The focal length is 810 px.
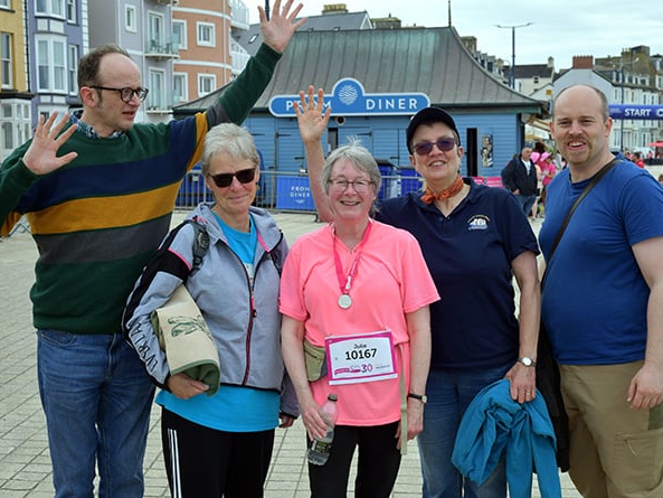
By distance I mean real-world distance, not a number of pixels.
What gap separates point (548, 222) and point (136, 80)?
5.88 feet

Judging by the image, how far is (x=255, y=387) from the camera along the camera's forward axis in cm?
309

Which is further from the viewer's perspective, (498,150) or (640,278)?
(498,150)

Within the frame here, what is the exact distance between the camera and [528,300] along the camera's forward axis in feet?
10.7

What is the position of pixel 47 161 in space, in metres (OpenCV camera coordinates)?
(-1.00, -0.31, 2.84)

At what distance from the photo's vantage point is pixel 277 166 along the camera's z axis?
85.9 feet

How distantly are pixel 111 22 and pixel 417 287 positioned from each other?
46381mm

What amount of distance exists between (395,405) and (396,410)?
0.06 ft

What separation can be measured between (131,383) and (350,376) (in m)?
0.91

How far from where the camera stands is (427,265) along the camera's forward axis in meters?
3.25

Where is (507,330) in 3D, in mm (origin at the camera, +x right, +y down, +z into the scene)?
(718, 334, 3312)

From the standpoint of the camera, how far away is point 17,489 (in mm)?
4531

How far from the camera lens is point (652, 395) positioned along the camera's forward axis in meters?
3.09

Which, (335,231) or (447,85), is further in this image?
(447,85)

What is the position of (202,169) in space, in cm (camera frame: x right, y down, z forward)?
(-52, -32, 325)

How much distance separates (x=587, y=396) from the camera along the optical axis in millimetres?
3259

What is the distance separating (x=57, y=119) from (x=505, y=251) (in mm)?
1831

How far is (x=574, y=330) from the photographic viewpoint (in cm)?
324

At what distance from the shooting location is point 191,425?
305 centimetres

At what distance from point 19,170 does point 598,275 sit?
2.20 m

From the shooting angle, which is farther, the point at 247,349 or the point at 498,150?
the point at 498,150
